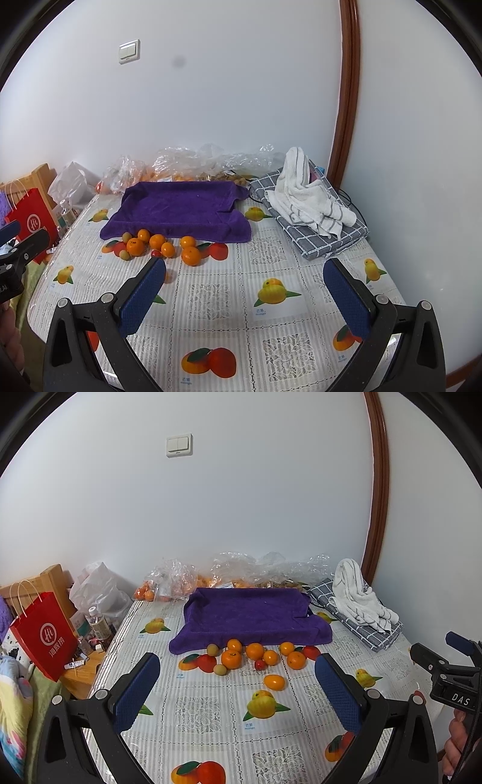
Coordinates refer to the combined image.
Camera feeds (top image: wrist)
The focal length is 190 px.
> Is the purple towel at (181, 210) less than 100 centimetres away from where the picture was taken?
Yes.
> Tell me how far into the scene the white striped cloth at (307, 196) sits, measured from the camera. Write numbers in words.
Forty-three centimetres.
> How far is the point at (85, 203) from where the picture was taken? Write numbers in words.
Fifty-nine centimetres.
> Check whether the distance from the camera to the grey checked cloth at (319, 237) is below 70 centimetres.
Yes.
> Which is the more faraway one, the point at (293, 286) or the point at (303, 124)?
The point at (303, 124).
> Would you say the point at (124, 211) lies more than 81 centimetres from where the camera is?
No.
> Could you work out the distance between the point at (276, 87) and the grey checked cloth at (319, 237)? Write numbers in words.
Fifty centimetres.
